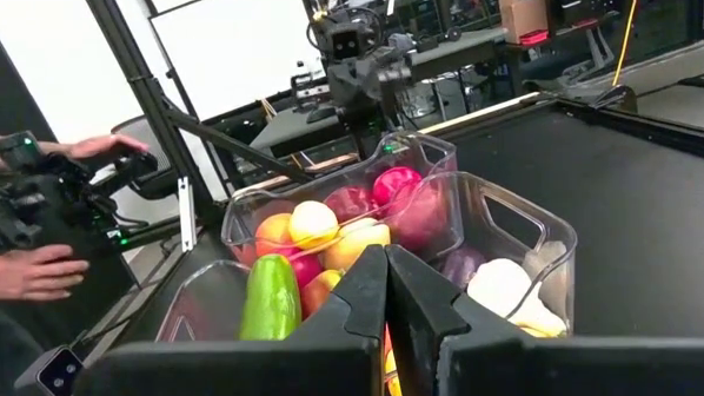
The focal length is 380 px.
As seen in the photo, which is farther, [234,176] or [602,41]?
[234,176]

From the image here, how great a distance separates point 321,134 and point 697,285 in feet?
2.995

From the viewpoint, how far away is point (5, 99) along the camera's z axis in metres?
2.169

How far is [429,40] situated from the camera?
114.8 centimetres

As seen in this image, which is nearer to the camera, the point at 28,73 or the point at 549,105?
the point at 549,105

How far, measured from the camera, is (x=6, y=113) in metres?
2.155

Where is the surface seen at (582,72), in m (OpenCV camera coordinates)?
(1.819, -0.991, 2.988)

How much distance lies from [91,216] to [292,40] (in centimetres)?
285.1

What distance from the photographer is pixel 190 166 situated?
29.30 inches

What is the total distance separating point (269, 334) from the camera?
9.91 inches

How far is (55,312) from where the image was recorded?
2166mm

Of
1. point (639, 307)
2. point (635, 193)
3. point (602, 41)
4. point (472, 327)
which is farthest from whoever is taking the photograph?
point (602, 41)

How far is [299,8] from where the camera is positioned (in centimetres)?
320.2

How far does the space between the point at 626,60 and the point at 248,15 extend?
3.154 metres

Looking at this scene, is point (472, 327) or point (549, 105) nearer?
point (472, 327)

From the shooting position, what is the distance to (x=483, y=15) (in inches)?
131.56

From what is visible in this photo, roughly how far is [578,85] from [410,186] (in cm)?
323.7

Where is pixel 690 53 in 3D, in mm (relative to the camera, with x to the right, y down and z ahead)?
(2700, -1152, 3006)

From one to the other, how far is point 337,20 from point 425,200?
12.76 inches

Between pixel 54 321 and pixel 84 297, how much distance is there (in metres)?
0.216

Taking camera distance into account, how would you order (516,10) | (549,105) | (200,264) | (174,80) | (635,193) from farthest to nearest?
1. (174,80)
2. (516,10)
3. (549,105)
4. (200,264)
5. (635,193)

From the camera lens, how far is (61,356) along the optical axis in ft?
1.290

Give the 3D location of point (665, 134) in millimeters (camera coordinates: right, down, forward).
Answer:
(407, -82, 489)
